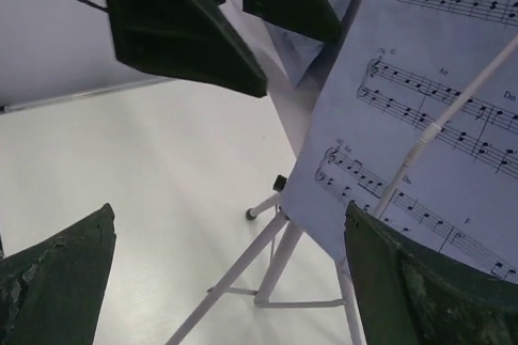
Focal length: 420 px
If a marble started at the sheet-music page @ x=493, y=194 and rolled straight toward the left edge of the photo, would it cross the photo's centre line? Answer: yes
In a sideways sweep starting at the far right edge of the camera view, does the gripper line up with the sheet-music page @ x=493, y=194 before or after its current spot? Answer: before
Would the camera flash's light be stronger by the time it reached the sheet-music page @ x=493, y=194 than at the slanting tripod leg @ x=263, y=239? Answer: yes
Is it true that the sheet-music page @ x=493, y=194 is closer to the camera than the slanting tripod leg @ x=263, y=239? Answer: yes
